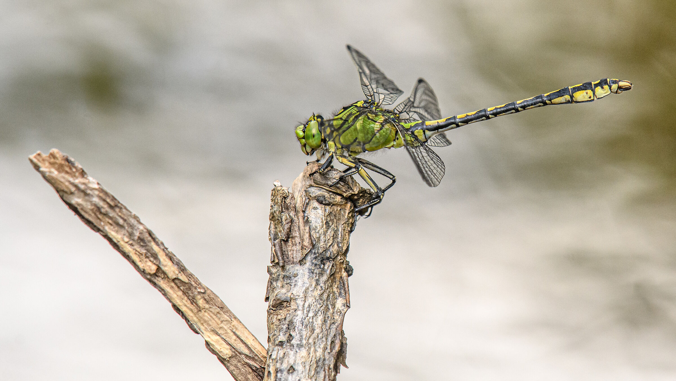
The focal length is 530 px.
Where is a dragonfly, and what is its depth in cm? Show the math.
Location: (409, 126)
Edge pixels: (301, 145), (631, 85)
Span in pixels = sqrt((631 - 301)**2 + (145 - 85)**2) = 335 px
True span ~ 5.3 cm
Depth = focal length * true span / span in pixels = 530 * 5.3 / 335 = 8.4 cm
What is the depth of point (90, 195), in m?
0.056
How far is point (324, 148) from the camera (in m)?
0.080
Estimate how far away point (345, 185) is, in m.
0.073
